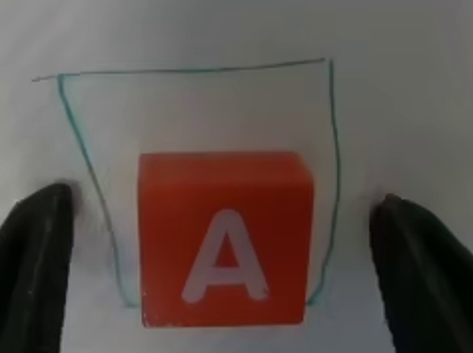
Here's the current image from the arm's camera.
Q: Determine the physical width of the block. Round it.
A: 0.03 m
